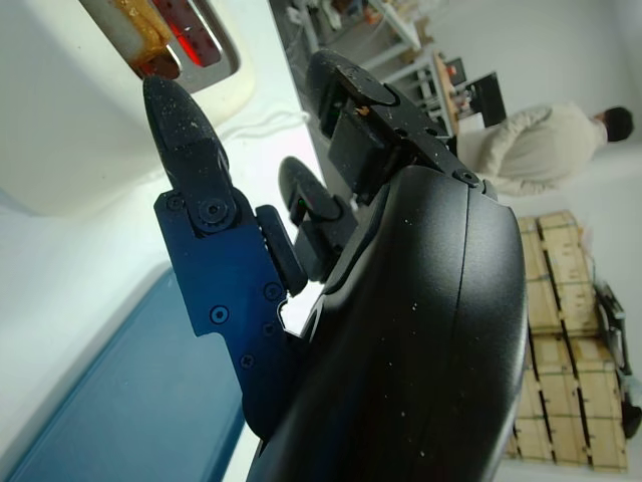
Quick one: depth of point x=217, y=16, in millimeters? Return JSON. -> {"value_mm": 194}
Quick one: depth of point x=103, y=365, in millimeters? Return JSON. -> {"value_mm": 229}
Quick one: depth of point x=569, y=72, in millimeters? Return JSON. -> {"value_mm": 2576}
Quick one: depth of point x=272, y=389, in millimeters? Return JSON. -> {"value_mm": 70}
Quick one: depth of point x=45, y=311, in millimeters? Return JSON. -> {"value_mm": 209}
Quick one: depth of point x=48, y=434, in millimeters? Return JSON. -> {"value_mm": 192}
